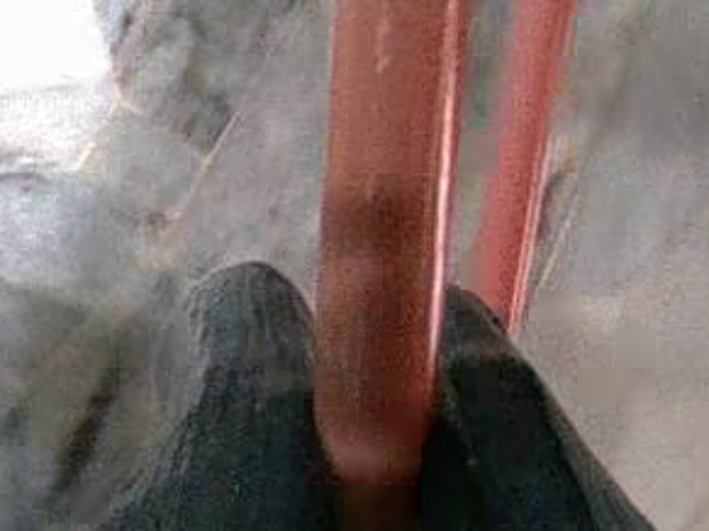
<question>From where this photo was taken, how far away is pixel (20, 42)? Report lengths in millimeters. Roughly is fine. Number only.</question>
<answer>763</answer>
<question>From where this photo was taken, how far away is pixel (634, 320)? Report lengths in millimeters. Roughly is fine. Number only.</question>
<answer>901</answer>
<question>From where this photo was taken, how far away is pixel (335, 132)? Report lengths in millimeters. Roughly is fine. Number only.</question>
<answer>64</answer>
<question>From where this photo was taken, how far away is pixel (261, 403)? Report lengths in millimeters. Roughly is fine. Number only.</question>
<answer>70</answer>
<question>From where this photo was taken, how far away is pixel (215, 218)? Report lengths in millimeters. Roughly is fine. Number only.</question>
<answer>783</answer>
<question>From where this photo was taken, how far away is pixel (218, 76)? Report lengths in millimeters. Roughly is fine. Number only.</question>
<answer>811</answer>
